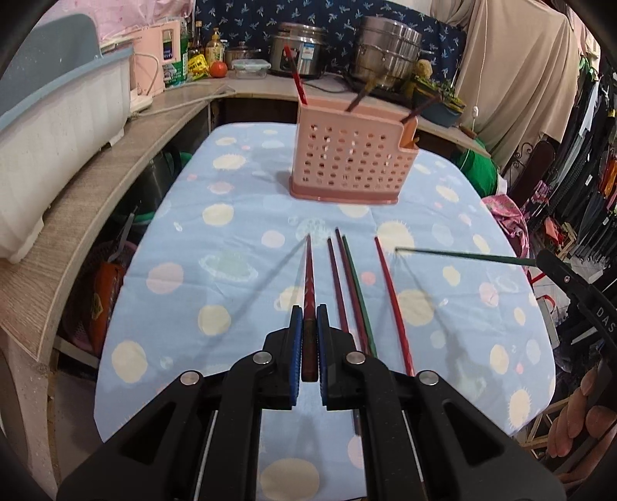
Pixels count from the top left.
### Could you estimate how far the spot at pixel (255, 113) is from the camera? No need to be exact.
It's roughly 75 centimeters from the lens.

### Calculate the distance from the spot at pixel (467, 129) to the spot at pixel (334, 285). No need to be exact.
108 centimeters or so.

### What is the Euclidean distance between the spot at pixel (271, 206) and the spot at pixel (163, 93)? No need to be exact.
Straight line: 59 centimeters.

